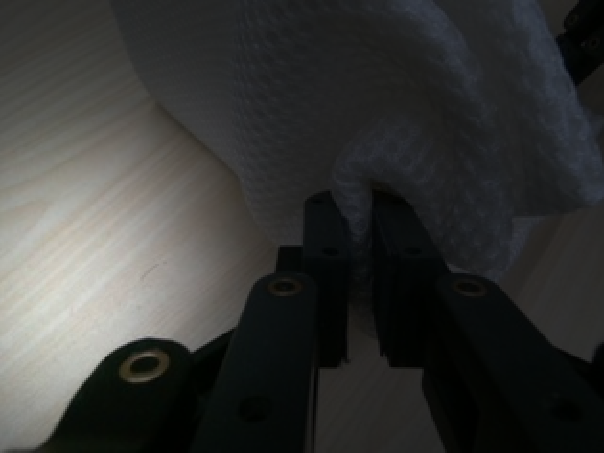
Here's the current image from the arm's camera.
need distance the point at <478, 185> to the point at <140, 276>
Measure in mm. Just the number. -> 141
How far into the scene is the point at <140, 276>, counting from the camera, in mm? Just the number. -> 176
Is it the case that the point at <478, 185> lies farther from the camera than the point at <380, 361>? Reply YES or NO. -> NO.
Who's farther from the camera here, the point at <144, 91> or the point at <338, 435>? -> point at <144, 91>
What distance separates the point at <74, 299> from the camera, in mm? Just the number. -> 170
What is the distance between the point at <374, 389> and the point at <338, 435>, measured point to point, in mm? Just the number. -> 22
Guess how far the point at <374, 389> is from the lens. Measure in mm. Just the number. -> 160
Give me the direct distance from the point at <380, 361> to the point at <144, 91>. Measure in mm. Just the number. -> 182
